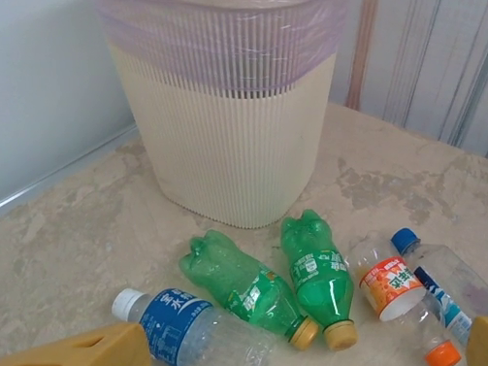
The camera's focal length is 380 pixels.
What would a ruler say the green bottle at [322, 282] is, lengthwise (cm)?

15.5 cm

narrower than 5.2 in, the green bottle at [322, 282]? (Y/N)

Y

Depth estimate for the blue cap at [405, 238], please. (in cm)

45.3 cm

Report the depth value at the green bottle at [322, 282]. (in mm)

384 mm

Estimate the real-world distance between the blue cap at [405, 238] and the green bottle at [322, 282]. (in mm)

129 mm

